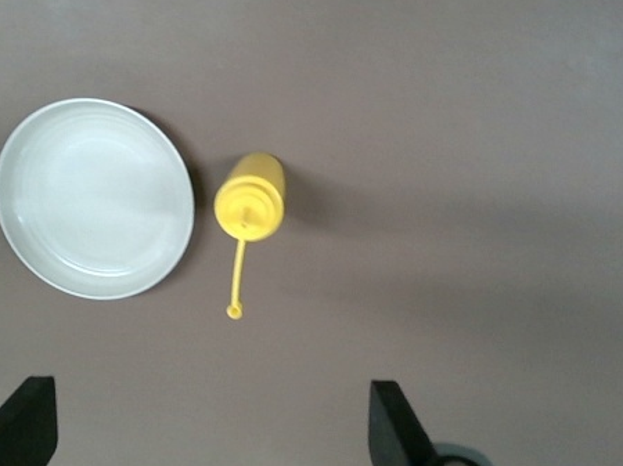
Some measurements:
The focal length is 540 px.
Is the closest approach of the TCP's axis to the yellow squeeze bottle near <251, 201> within 2 cm? Write 1 for yes and 0 for no.
0

Is the yellow squeeze bottle near <251, 201> still farther away than 10 cm along the line the tool tip is pointing? Write 1 for yes and 0 for no.
1

